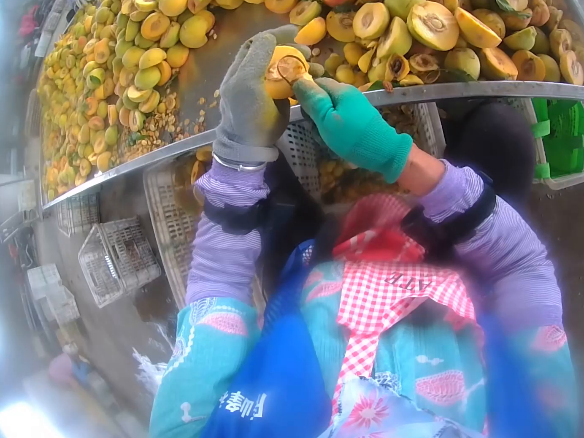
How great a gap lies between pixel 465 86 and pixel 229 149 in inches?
11.77

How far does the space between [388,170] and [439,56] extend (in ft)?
0.652

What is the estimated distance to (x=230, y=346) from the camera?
22.6cm

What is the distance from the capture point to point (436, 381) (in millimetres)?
152

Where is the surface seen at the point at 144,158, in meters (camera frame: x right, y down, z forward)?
(-0.323, -0.124, 0.484)

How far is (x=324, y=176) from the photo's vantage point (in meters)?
0.773

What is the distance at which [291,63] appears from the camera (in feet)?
0.782

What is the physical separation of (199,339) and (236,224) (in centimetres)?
13.8

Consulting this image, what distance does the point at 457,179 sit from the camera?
8.09 inches

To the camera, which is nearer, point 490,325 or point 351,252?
point 490,325

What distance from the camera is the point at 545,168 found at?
0.320m

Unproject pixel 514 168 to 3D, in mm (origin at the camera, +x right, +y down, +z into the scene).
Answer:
(262, -56, 216)

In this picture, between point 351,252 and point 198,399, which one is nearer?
point 198,399

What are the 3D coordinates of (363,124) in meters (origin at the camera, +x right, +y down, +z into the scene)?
(0.062, -0.082, 0.209)

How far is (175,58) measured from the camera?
44.9 centimetres

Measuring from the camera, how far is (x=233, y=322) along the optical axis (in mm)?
259

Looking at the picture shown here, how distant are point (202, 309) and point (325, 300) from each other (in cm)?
13.6

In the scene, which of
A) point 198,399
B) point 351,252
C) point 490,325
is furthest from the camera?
point 351,252

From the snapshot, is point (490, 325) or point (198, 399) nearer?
point (198, 399)

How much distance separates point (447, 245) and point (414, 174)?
11.3 cm

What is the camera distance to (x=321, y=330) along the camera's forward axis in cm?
22.0

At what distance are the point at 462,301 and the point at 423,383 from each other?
0.082 meters

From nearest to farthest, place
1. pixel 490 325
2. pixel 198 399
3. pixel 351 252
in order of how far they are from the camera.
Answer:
pixel 198 399, pixel 490 325, pixel 351 252
